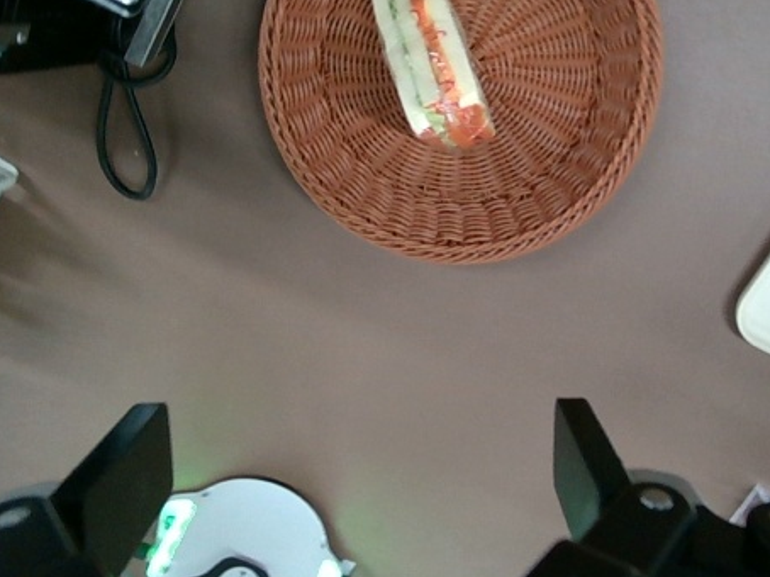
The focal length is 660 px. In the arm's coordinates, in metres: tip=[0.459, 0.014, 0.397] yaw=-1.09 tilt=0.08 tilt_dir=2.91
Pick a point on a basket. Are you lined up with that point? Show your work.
Basket: at (462, 56)
Going straight down, the gripper lands at: (454, 151)
Offset right in the picture ≈ 0.008 m
Offset up in the picture ≈ 0.077 m
Picture right, in the arm's axes = (cos(yaw), sin(yaw)) = (cos(-1.09), sin(-1.09)) = (0.462, -0.887)
Picture up, in the arm's axes = (-sin(yaw), cos(yaw)) = (0.887, 0.462)
Move = offset right × picture right + offset up × picture up = 0.008 × (0.462, -0.887) + 0.077 × (0.887, 0.462) = (0.072, 0.028) m
New position = tip + move = (0.459, 0.014) + (0.072, 0.028) = (0.531, 0.042) m
Length of the move = √(0.072² + 0.028²) = 0.077 m
Lined up (within 0.02 m)? 0.077 ≥ 0.02, so no
